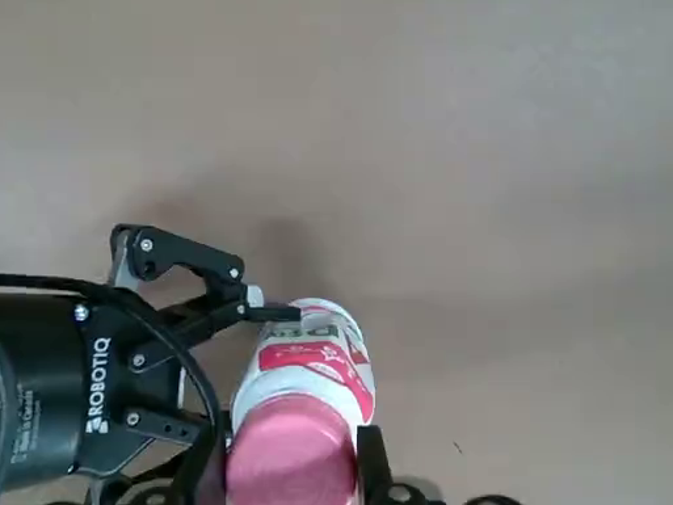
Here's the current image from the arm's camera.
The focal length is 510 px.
Q1. Which one is more in the foreground, the pink cap at [290, 470] or the point at [55, 17]?
(A) the pink cap at [290, 470]
(B) the point at [55, 17]
A1. (A)

Q2. Which one is more in the foreground, the point at [273, 488] or the point at [235, 50]?
(A) the point at [235, 50]
(B) the point at [273, 488]
A2. (B)

Q3. Which one is more in the foreground, the point at [420, 283] or the point at [202, 391]?
(A) the point at [420, 283]
(B) the point at [202, 391]
A3. (B)

Q4. Depth estimate for the point at [606, 139], please.
(A) 65.1 cm
(B) 33.3 cm
(C) 127.2 cm
A4. (B)

Q5. How far does the camera sit from the point at [413, 36]?
(A) 60.5 cm
(B) 111.9 cm
(C) 32.8 cm
A5. (C)

Q6. Find the distance between the point at [235, 50] and the pink cap at [290, 470].
(A) 62.6 cm
(B) 41.2 cm
(C) 27.1 cm
(D) 17.8 cm
A6. (C)

Q7. If you stretched a string from the point at [420, 283] straight to the point at [606, 139], how long would it be?
(A) 9.7 cm
(B) 15.1 cm
(C) 6.2 cm
A7. (B)

Q8. How far are the point at [202, 391] and the point at [413, 36] from each other?
(A) 53.4 cm
(B) 25.5 cm
A8. (B)

